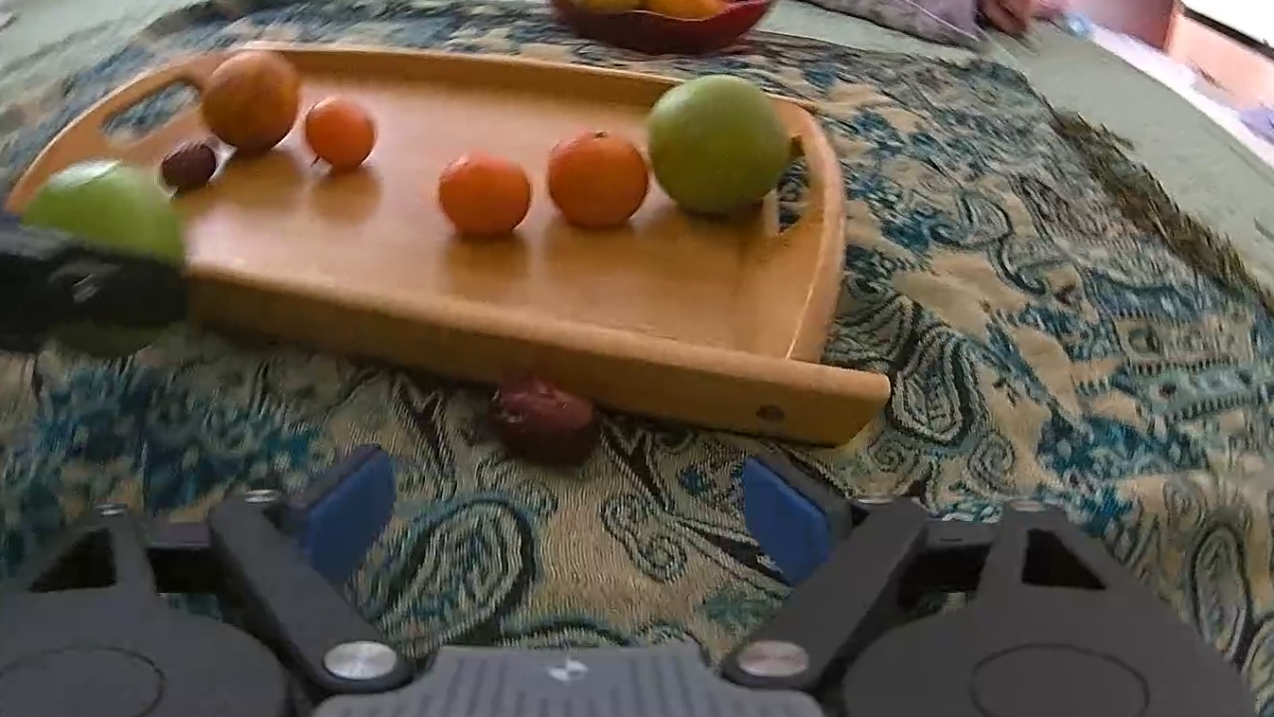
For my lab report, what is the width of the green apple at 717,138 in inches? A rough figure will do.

2

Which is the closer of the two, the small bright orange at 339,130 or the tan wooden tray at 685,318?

tan wooden tray

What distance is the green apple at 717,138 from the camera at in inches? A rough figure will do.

11

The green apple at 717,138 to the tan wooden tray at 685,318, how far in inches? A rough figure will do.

3

